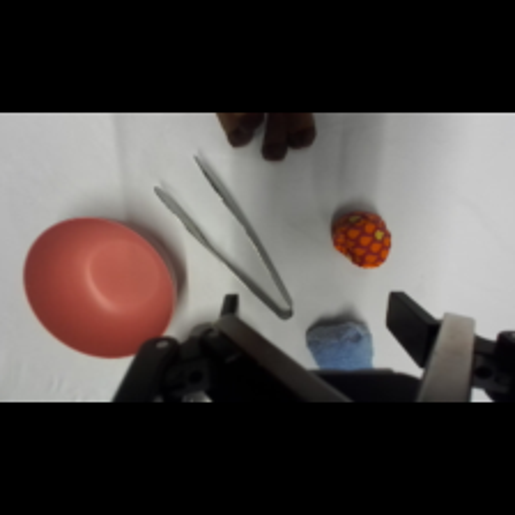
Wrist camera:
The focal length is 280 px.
Question: How wide is the red ball seen at (362, 237) from the gripper's point of view?
Answer: 5.7 centimetres

Question: Say which is nearer to the lens: the pink bowl seen at (100, 286) or the red ball seen at (362, 237).
Answer: The red ball

